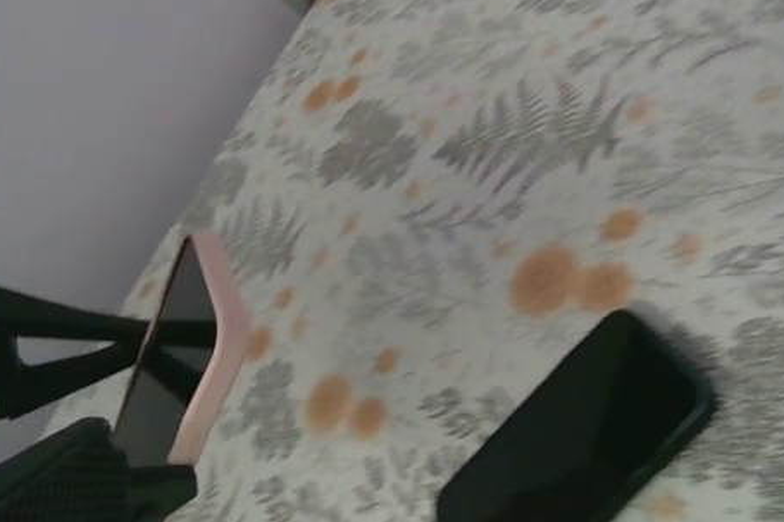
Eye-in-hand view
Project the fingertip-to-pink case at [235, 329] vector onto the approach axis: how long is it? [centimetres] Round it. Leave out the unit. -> 15
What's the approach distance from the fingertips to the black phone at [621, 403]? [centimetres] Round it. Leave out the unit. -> 21
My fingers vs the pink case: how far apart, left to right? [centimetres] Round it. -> 9 left
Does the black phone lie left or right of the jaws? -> right
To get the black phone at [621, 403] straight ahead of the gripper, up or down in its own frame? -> down
